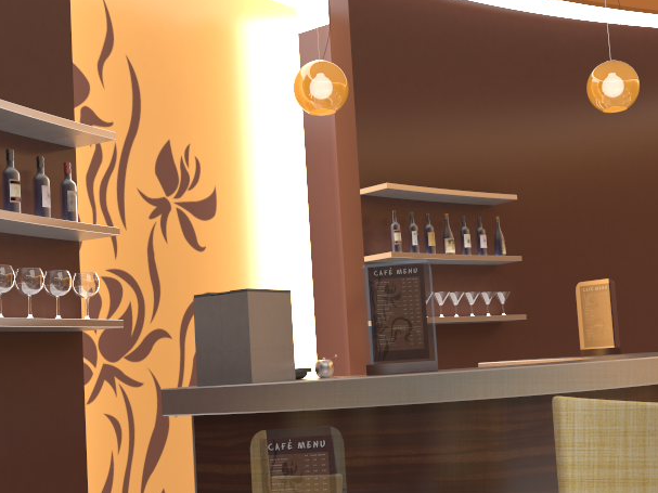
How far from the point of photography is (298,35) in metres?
7.80

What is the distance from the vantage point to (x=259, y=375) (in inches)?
137

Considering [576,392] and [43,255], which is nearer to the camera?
[576,392]

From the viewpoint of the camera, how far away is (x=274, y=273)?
6717mm

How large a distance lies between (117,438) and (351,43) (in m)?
2.94

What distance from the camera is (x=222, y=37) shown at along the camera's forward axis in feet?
21.7

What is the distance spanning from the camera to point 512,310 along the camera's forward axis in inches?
278

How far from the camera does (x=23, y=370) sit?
13.8 feet

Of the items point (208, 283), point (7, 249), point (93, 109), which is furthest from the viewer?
point (208, 283)

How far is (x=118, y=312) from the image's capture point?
5.67m

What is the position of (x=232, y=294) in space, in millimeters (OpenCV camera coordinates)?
(-349, 174, 3517)

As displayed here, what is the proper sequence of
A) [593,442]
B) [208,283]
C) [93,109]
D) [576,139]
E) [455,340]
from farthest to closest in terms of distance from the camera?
[576,139] > [455,340] > [208,283] > [93,109] > [593,442]

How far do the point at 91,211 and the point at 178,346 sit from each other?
989 mm

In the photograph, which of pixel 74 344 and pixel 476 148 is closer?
pixel 74 344

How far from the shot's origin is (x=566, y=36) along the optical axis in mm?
7682

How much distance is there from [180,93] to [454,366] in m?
2.61

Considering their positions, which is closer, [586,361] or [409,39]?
[586,361]

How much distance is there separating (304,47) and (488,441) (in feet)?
16.8

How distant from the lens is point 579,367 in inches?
129

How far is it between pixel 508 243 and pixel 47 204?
12.7 ft

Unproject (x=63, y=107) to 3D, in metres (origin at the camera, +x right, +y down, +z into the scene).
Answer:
(-1.24, -0.65, 4.60)

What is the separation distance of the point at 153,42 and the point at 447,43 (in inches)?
85.5

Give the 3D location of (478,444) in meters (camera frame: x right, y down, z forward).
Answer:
(0.51, 0.67, 3.21)
